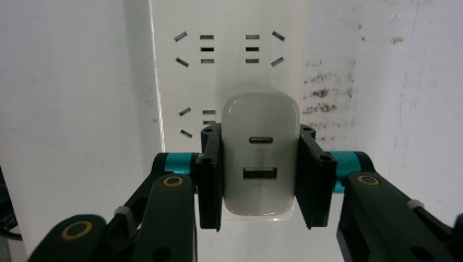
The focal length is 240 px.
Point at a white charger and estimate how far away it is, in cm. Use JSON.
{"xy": [261, 111], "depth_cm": 9.1}
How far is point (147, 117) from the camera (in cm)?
16.9
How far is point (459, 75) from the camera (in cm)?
16.5
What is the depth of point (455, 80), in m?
0.17
